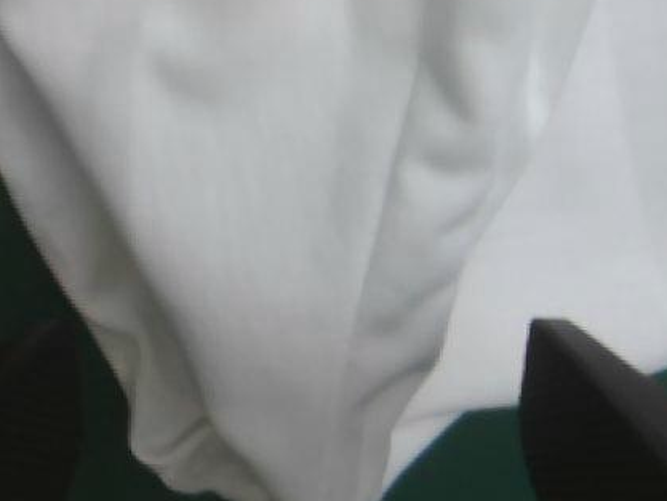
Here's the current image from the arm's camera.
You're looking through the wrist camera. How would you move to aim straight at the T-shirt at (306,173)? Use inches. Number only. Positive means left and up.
(0.0, 1.0)
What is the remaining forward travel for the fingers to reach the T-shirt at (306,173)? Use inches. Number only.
0.8
